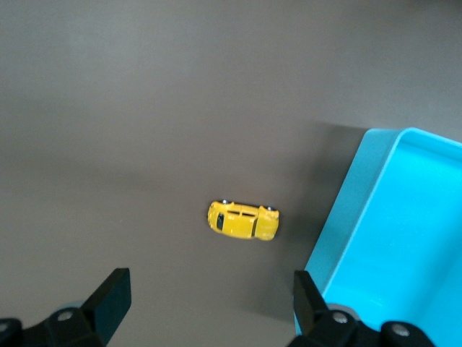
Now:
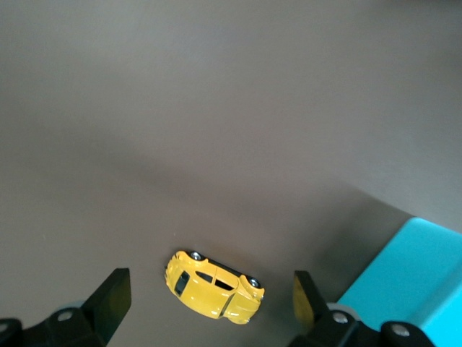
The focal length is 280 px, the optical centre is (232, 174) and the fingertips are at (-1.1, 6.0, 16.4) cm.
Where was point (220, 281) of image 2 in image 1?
[245, 213]
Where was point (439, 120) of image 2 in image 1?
[365, 55]
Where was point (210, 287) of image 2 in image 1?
[239, 218]
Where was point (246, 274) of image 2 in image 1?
[263, 205]
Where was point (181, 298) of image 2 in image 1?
[222, 232]
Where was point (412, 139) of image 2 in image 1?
[350, 75]
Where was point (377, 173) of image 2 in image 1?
[332, 106]
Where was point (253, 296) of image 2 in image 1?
[271, 217]
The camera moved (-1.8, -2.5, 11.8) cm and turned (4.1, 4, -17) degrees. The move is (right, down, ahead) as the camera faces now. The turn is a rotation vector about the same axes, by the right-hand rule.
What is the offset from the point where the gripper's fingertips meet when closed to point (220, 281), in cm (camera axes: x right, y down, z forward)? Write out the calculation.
Same point in image 1: (245, 213)
Lens distortion: small
With the camera's turn undone = (245, 213) rotated by (-4.1, -4, 17) degrees = (211, 233)
Disparity in y = 233 - 281 = -48 px
Pixels from centre = 233 - 174 = 59 px
Depth = (focal length * move down - pixels from centre * move ahead) / disparity = (280 * (-2.5) - 59 * 11.8) / (-48) = (-700 - 696.2) / (-48) = -1396.2 / (-48) = 29.1 cm
Right of the camera = (x - centre x) * depth / focal length = (220 - 232) * 29.1 / 280 = -1.2 cm
Down from the camera = (y - centre y) * depth / focal length = (281 - 174) * 29.1 / 280 = 11.1 cm
From the fingertips = (right, down, depth) - fingertips = (-1.2, 11.1, 29.1) - (-1.1, 6.0, 16.4) = (-0.1, 5.1, 12.7) cm
Between the fingers? no
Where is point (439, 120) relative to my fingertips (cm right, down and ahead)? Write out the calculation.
Same point in image 1: (365, 55)
Lens distortion: small
With the camera's turn undone = (365, 55) rotated by (-4.1, -4, 17) degrees = (364, 120)
Disparity in x = 364 - 439 = -75 px
Pixels from centre = 364 - 232 = 132 px
Depth = (focal length * move right - pixels from centre * move ahead) / disparity = (280 * (-1.8) - 132 * 11.8) / (-75) = (-504 - 1557.6) / (-75) = -2061.6 / (-75) = 27.5 cm
Right of the camera ≈ 20.6 cm
Down from the camera ≈ -5.4 cm
From the fingertips = (right, down, depth) - fingertips = (20.6, -5.4, 27.5) - (-1.1, 6.0, 16.4) = (21.7, -11.4, 11.1) cm
Between the fingers? no
